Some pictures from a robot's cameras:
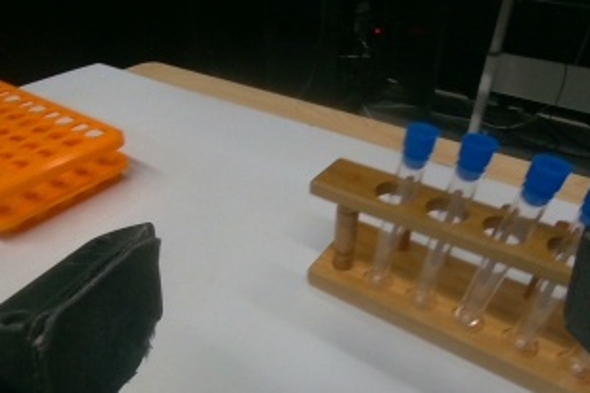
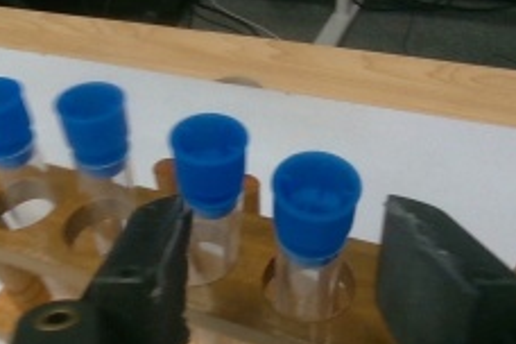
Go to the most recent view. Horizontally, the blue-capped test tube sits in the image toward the left.
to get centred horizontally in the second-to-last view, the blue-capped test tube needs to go left.
